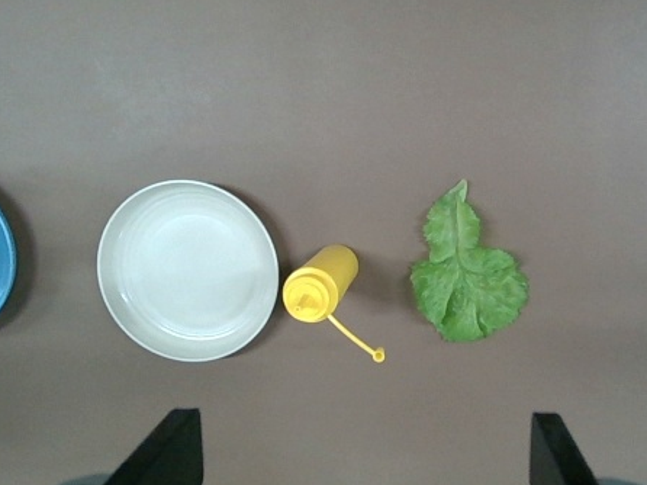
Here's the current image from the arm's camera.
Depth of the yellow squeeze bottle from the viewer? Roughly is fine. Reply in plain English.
Looks like 46cm.
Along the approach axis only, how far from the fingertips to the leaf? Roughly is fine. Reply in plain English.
Something like 42cm.
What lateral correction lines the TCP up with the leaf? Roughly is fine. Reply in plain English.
Roughly 8cm right for the leaf.
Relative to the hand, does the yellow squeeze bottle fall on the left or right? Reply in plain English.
Easy: left.
